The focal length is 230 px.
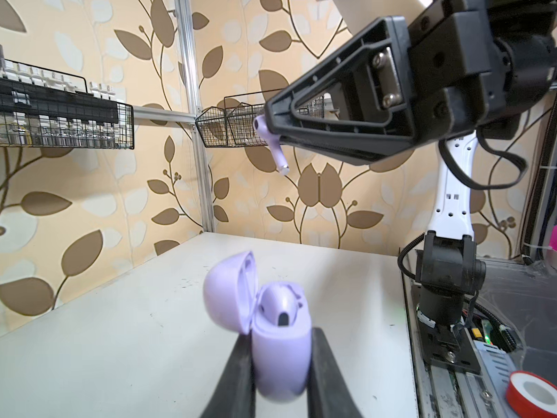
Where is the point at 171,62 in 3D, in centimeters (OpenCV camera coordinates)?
(-35.7, -45.8, 78.6)

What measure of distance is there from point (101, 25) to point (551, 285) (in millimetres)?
1178

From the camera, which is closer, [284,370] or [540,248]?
[284,370]

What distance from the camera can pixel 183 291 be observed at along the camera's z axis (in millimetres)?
545

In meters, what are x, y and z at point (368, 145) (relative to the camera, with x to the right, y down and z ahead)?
(0.057, -0.037, 0.147)

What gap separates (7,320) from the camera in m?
0.47

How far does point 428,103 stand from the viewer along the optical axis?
132 mm

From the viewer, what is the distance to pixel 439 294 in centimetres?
37.2

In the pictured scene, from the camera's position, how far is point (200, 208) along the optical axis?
0.94m

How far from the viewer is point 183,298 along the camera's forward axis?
51.8cm

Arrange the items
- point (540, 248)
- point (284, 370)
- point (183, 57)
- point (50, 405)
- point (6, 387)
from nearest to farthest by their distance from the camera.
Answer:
point (284, 370)
point (50, 405)
point (6, 387)
point (540, 248)
point (183, 57)

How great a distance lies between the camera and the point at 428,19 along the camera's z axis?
132 millimetres

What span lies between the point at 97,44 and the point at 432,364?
933 mm

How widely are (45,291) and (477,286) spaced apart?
837 millimetres

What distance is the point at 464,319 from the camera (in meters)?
0.39

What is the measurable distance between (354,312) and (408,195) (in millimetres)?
382

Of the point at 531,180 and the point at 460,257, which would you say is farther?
the point at 531,180

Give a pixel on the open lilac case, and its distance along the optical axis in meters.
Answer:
[279,355], 0.071 meters
